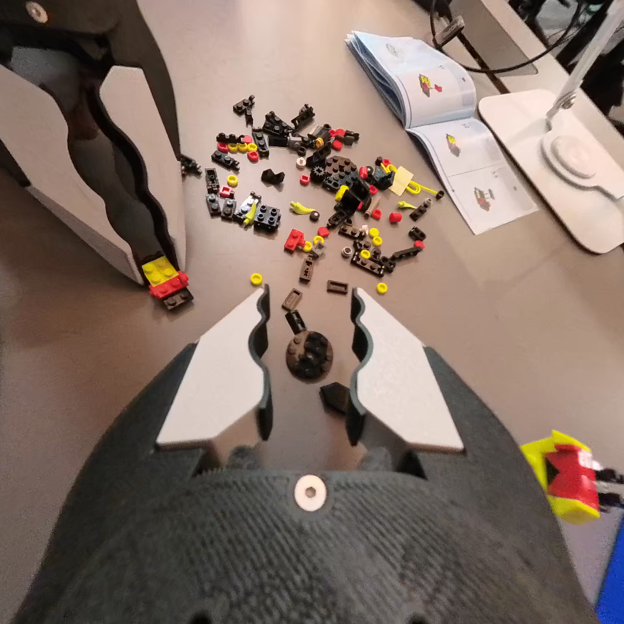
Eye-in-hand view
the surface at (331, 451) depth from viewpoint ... 161 mm.
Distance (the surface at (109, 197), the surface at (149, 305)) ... 84 mm.
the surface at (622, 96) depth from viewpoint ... 1302 mm.
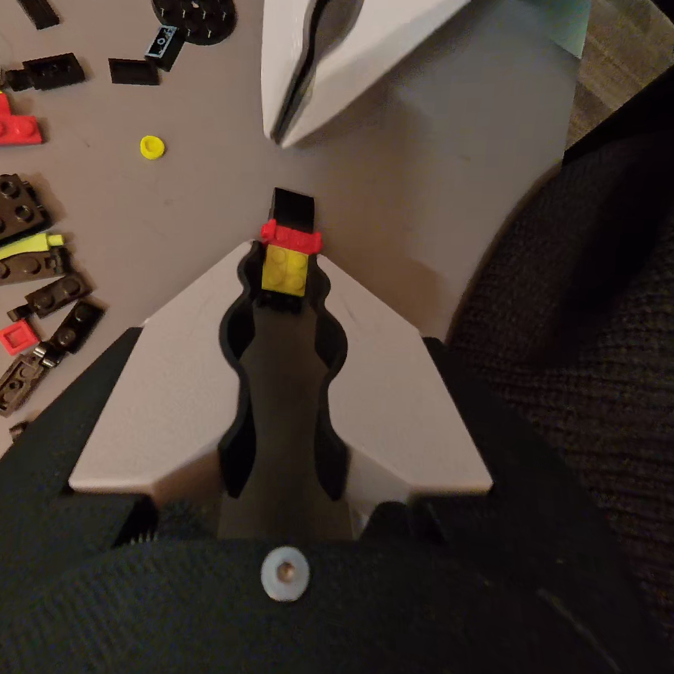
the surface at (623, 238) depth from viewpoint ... 185 mm.
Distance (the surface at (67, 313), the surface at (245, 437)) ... 83 mm.
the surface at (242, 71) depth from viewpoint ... 150 mm.
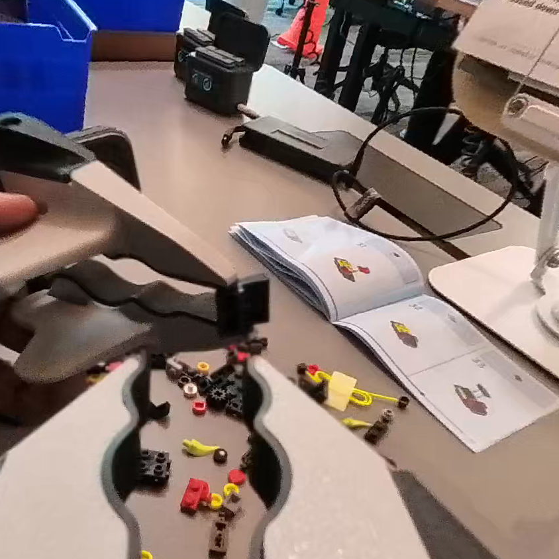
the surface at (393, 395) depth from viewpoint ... 349 mm.
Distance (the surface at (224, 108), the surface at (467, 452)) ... 527 mm.
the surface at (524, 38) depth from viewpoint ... 412 mm.
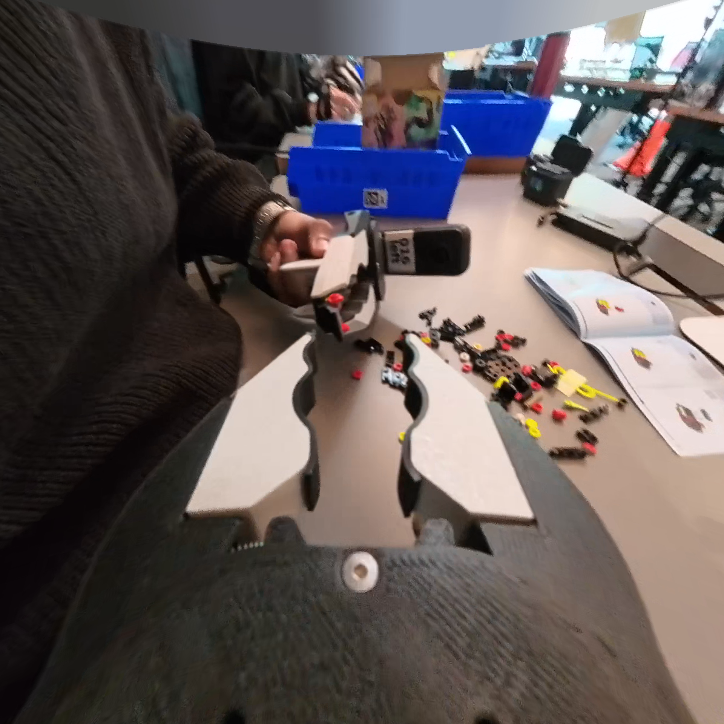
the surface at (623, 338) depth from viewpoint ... 321 mm.
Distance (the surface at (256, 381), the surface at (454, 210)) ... 599 mm.
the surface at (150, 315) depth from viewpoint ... 242 mm.
